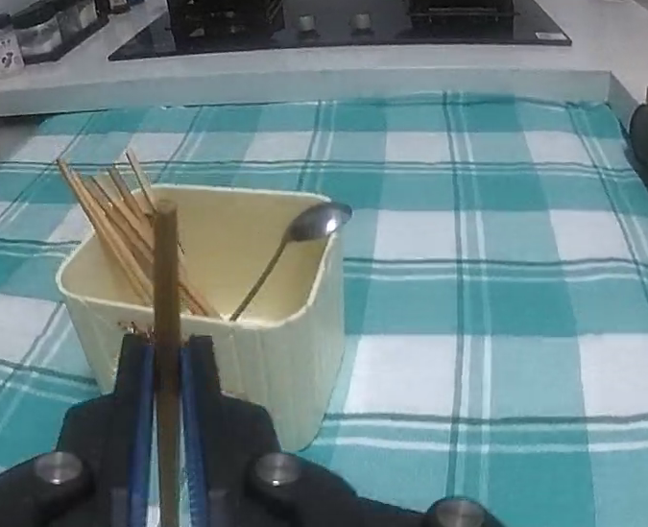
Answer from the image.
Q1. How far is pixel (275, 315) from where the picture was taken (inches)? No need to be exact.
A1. approximately 18 in

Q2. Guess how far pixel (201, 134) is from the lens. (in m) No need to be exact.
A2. approximately 0.75 m

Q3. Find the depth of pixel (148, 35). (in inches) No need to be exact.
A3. approximately 38 in

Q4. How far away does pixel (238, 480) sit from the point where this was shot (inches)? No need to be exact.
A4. approximately 3 in

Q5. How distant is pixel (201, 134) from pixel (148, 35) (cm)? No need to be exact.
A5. approximately 35 cm

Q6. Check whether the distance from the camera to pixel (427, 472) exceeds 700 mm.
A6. no

